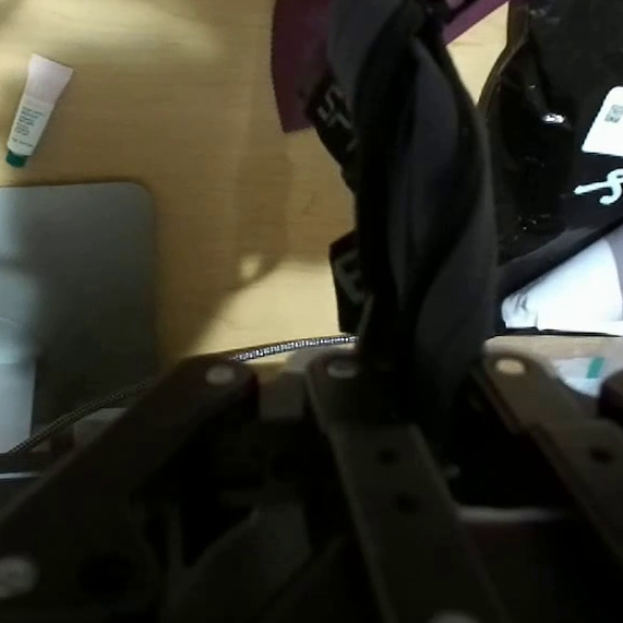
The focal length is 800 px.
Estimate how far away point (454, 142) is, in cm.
12.4
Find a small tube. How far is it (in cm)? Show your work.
Location: (36, 111)
Endpoints: (12, 165), (53, 62)
Span in pixels = √((53 − 12)² + (165 − 62)²) = 111 px
Physical span ≈ 6.7 cm
Distance from the camera = focal length × physical span ÷ span in pixels = 800 × 6.7 ÷ 111 = 48.3 cm
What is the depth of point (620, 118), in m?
0.503
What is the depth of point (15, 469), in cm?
40.3
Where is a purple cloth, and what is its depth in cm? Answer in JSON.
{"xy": [301, 51], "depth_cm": 48.0}
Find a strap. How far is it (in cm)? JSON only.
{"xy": [417, 139], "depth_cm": 12.7}
